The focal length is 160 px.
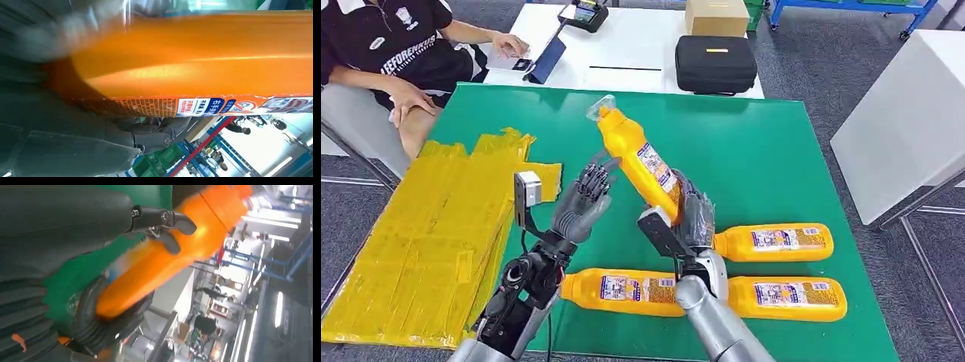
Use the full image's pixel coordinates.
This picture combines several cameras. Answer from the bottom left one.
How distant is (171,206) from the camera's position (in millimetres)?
682
